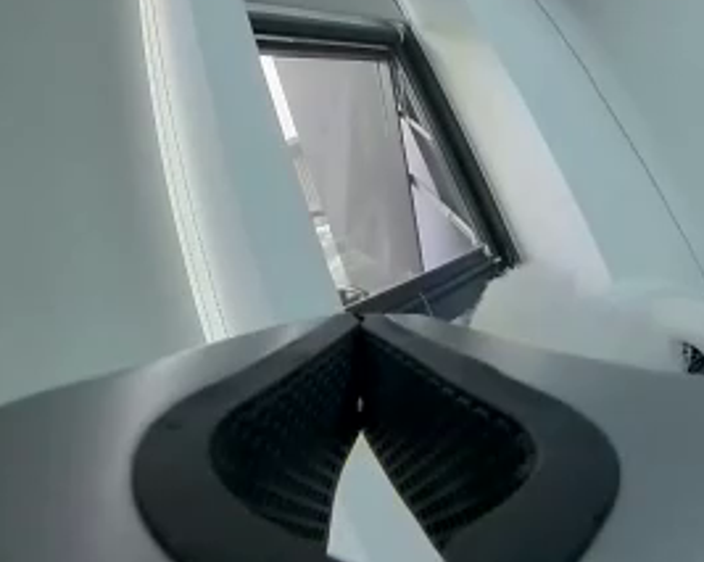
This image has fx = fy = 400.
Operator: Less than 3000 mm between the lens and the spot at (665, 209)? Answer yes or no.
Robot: yes
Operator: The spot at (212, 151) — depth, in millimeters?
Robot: 471 mm
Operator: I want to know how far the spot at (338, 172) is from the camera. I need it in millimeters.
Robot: 1114 mm
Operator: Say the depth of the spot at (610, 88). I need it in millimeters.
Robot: 1439 mm
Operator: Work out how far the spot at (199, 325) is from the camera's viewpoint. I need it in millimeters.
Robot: 589 mm
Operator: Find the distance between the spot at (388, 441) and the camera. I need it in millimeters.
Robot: 113 mm
